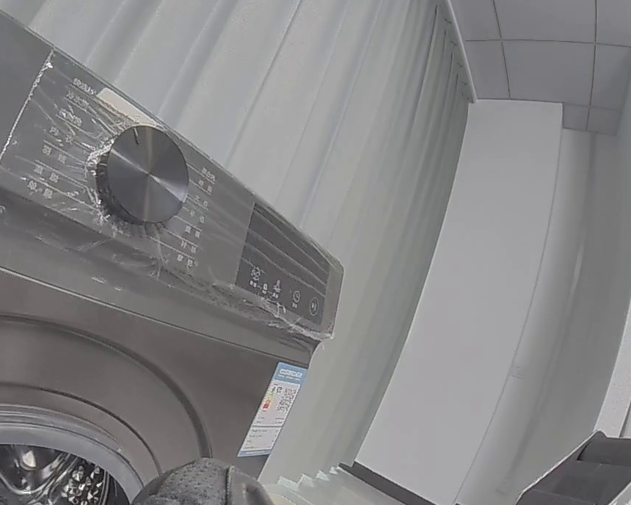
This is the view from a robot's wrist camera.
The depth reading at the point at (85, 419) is 0.2 meters.
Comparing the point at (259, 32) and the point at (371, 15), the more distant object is the point at (371, 15).
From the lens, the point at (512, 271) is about 2.5 meters away.
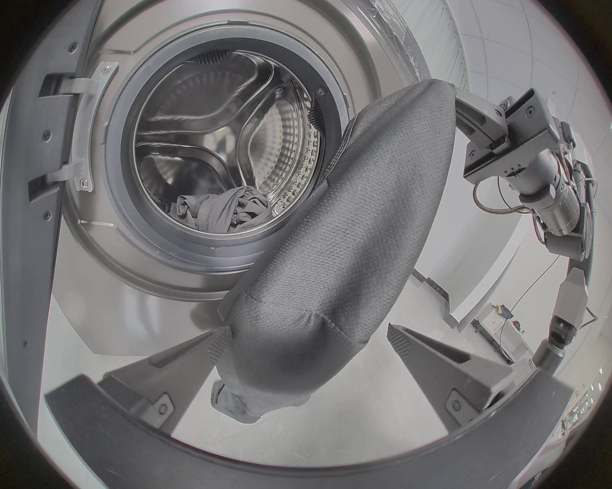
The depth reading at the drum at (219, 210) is 0.3 meters.
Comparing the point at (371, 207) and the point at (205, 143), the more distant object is the point at (205, 143).
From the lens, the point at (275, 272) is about 0.1 meters away.
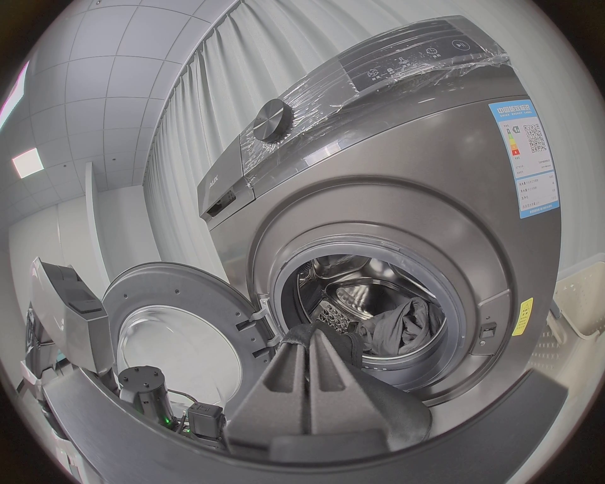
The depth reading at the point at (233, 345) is 0.3 meters.
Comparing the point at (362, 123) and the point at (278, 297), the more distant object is the point at (278, 297).
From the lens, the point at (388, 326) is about 0.4 meters away.
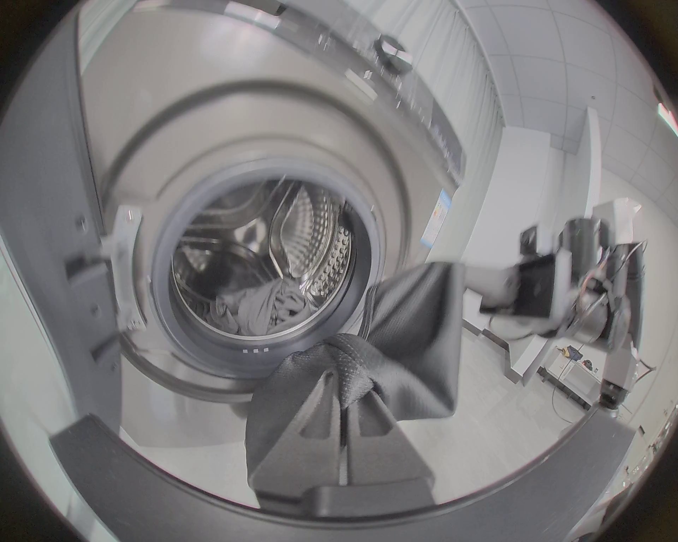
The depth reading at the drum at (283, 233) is 0.5 meters.
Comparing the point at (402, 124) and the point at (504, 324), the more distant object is the point at (504, 324).
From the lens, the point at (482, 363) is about 1.3 meters away.
